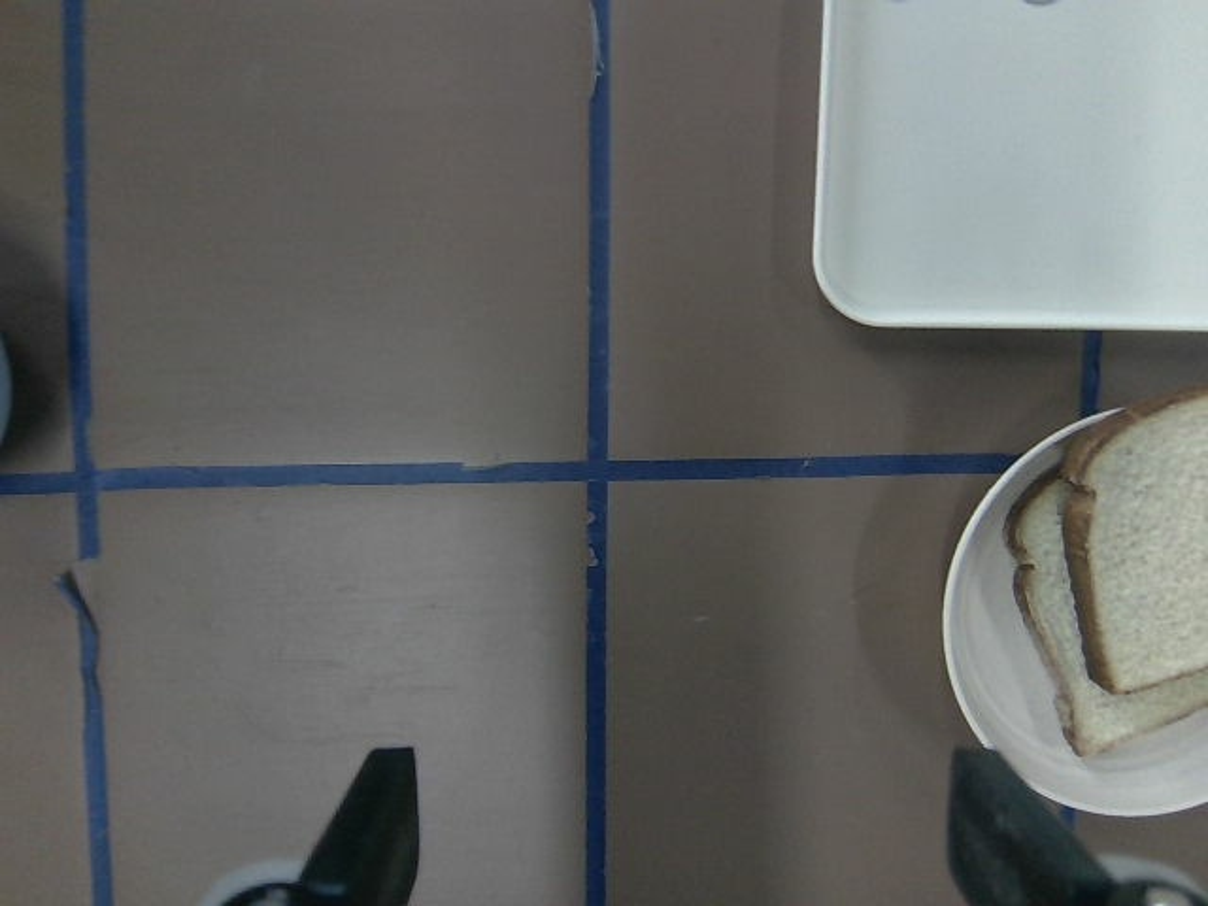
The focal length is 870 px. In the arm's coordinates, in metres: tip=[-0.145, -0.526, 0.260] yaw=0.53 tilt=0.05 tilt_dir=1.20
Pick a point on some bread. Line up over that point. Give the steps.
Bread: at (1135, 527)
Where the gripper would land: (614, 533)
Offset right in the image ~ 0.237 m
Offset up in the image ~ 0.006 m
Image right, in the arm's axes = (cos(yaw), sin(yaw)) = (cos(0.53), sin(0.53)) = (0.863, 0.506)
Image up, in the arm's axes = (-sin(yaw), cos(yaw)) = (-0.506, 0.863)
Move = offset right * image right + offset up * image up = 0.237 * (0.863, 0.506) + 0.006 * (-0.506, 0.863) = (0.201, 0.125) m
Target = tip + move = (-0.145, -0.526) + (0.201, 0.125) = (0.056, -0.401) m
Distance to move = sqrt(0.201**2 + 0.125**2) = 0.237 m
Lined up before moving (within 0.02 m)? 0.237 >= 0.02, so no
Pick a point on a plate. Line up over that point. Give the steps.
Plate: at (1156, 774)
Where the gripper would land: (614, 533)
Offset right in the image ~ 0.270 m
Offset up in the image ~ -0.125 m
Image right, in the arm's axes = (cos(yaw), sin(yaw)) = (cos(0.53), sin(0.53)) = (0.863, 0.506)
Image up, in the arm's axes = (-sin(yaw), cos(yaw)) = (-0.506, 0.863)
Move = offset right * image right + offset up * image up = 0.270 * (0.863, 0.506) + (-0.125) * (-0.506, 0.863) = (0.296, 0.029) m
Target = tip + move = (-0.145, -0.526) + (0.296, 0.029) = (0.151, -0.497) m
Distance to move = sqrt(0.296**2 + 0.029**2) = 0.297 m
Lined up before moving (within 0.02 m)? 0.297 >= 0.02, so no
